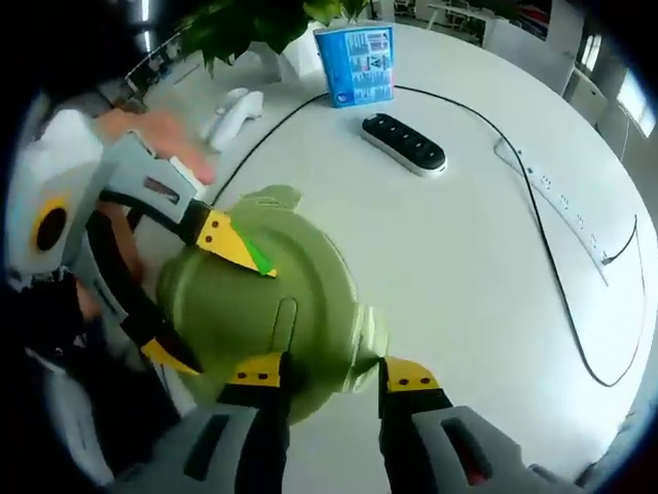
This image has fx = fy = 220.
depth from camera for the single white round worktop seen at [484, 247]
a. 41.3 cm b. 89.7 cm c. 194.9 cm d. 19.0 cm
d.
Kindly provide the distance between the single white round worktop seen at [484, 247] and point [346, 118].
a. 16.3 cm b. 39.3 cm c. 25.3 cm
c.
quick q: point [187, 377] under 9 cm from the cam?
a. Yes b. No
b.
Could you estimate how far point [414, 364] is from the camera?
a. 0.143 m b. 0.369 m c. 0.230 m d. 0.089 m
d.
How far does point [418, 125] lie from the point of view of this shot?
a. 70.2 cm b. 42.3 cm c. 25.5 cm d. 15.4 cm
c.
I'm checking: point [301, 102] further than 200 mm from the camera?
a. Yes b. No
a.
